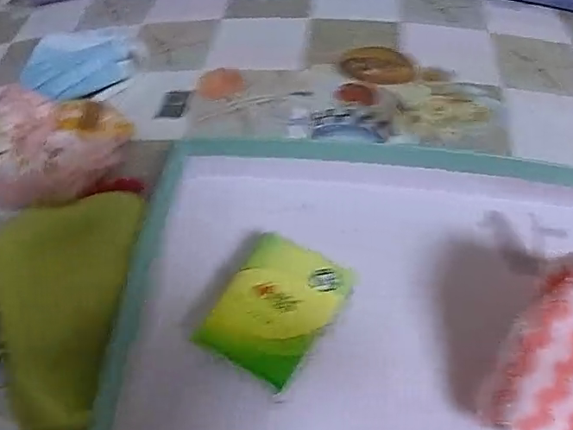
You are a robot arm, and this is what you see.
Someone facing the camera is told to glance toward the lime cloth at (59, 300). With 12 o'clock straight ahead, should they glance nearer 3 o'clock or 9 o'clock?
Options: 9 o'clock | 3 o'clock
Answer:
3 o'clock
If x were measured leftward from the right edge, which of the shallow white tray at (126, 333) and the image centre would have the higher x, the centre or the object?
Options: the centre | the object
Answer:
the object
